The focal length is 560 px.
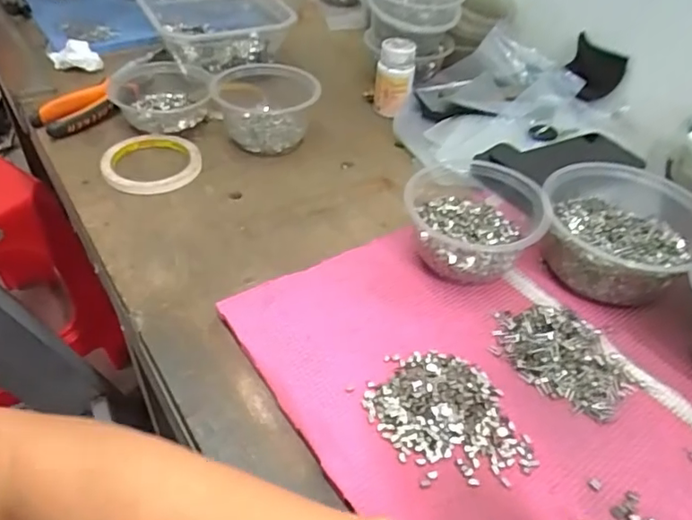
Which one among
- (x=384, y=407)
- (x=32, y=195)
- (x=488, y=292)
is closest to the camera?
(x=384, y=407)

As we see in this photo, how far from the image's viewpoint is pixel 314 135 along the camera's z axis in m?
0.630

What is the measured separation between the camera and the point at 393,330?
0.425 metres

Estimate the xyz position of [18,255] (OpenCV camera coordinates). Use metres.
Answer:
(-0.590, -0.009, 1.004)

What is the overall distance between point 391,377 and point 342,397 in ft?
0.126

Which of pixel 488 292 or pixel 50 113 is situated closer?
pixel 488 292

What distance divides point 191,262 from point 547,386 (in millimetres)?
307

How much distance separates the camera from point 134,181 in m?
0.539

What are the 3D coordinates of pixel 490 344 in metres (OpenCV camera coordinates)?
(0.109, 0.064, 0.422)

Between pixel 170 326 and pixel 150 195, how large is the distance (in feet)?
0.553

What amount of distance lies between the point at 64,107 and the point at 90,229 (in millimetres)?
191

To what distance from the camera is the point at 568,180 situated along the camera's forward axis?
0.484 m

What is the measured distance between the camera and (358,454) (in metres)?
0.354

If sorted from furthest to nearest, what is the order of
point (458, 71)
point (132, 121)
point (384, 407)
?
point (458, 71) > point (132, 121) > point (384, 407)

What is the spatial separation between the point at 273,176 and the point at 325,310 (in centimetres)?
20.3

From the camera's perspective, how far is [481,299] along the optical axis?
1.502 ft

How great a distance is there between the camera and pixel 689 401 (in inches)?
15.71

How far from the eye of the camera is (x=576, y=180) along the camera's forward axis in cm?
48.4

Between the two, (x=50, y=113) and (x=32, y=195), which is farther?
(x=32, y=195)

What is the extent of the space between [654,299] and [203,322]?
366mm

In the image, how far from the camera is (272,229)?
52.7cm

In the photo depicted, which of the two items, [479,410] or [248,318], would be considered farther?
[248,318]

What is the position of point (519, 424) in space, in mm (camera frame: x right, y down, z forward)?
(116, 110, 372)
